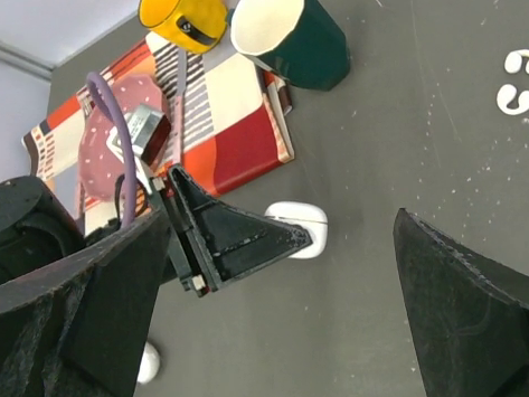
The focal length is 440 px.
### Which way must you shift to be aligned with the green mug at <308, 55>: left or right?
Right.

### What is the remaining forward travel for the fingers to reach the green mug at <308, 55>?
254 millimeters.

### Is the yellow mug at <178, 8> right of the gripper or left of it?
Left.

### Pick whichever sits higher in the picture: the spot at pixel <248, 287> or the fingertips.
The fingertips.

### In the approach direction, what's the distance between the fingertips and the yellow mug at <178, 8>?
400 millimeters.

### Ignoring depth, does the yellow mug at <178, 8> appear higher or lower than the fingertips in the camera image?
Higher.

